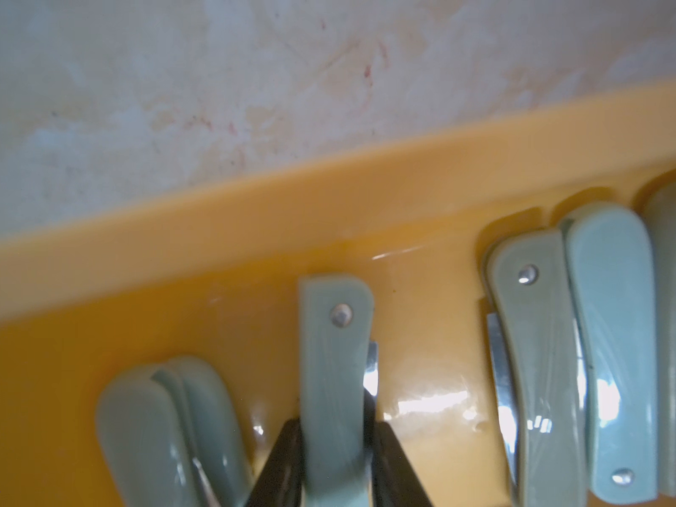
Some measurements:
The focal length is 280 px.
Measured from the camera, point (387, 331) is 8.5 cm away.
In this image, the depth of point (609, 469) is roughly 9.2 cm.
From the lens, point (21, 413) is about 7.8 cm away.
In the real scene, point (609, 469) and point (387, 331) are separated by 8.3 cm, point to point.
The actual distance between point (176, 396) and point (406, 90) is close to 9.8 cm.
